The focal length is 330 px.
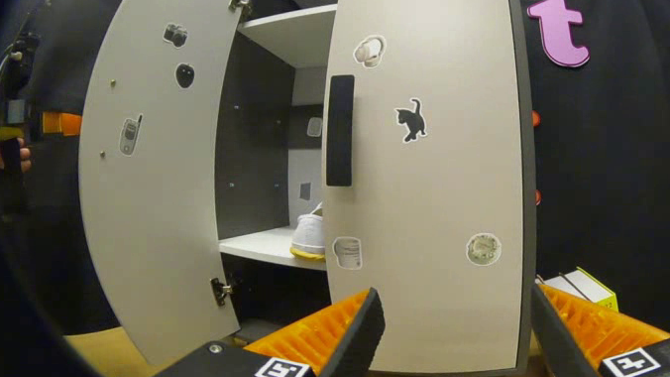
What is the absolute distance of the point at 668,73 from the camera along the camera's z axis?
544 millimetres

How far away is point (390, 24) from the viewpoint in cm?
38.5

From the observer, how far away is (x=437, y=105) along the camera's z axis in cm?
36.4

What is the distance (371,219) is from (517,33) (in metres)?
0.343

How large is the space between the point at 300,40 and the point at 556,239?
93.2cm

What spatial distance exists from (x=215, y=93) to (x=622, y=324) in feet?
2.236

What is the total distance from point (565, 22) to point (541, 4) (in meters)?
0.113

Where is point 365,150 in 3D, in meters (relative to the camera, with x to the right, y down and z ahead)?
(0.038, -0.055, 0.403)

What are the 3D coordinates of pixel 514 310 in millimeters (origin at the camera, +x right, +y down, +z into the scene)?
(214, 192, 340)

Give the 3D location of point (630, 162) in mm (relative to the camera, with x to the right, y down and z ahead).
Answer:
(877, -56, 645)

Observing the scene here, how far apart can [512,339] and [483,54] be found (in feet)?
1.464

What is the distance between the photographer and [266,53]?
72.4 centimetres

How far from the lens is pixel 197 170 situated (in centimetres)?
57.3

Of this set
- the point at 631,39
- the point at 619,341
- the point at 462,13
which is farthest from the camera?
the point at 631,39

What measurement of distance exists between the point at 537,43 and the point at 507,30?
64.1 centimetres

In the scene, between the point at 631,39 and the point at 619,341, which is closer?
the point at 619,341

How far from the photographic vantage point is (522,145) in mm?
326

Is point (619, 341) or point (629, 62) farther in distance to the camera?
point (629, 62)

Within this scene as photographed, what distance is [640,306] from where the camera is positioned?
2.059 feet

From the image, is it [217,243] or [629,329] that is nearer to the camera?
[629,329]

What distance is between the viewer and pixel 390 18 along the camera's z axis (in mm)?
385

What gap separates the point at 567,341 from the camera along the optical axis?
0.080 m

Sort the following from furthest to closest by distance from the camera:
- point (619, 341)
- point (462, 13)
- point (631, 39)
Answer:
1. point (631, 39)
2. point (462, 13)
3. point (619, 341)
